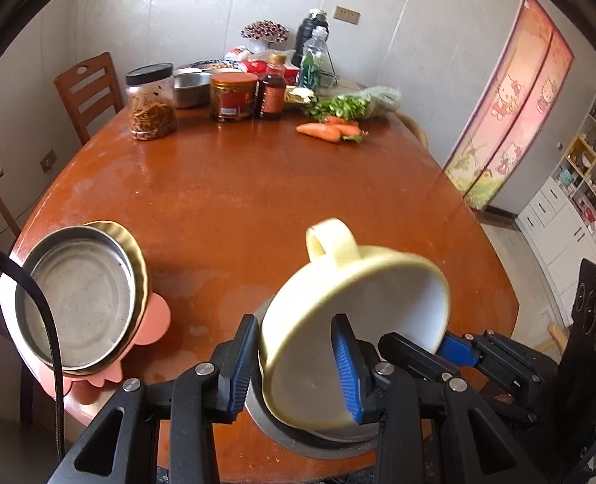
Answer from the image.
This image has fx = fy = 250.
(1) what is distance of the point at (212, 176) to the camera
(a) 16.6 centimetres
(b) 34.5 centimetres
(c) 71.8 centimetres
Solution: b
(2) Quick one: depth of the point at (178, 317)?
(a) 68.6 centimetres
(b) 124.7 centimetres
(c) 20.8 centimetres
(d) 37.7 centimetres
Solution: c
(3) Quick one: depth of the point at (318, 181)?
(a) 23.3 centimetres
(b) 38.3 centimetres
Solution: b
(4) What's the camera depth reading for the point at (354, 195)?
(a) 20.0 centimetres
(b) 37.8 centimetres
Solution: b
(5) what depth is the point at (230, 87) at
(a) 41.1 centimetres
(b) 83.0 centimetres
Solution: a
(6) What is the distance between the camera and the point at (249, 308)?
(a) 72.4 centimetres
(b) 40.8 centimetres
(c) 23.0 centimetres
Solution: c
(7) How far away does the point at (289, 418) sit from the point where this was shot?
(a) 36.1 centimetres
(b) 10.9 centimetres
(c) 65.7 centimetres
(d) 19.8 centimetres
Solution: b
(8) Kindly provide the distance between the point at (230, 87) and the point at (289, 418).
(a) 24.7 centimetres
(b) 51.7 centimetres
Solution: b
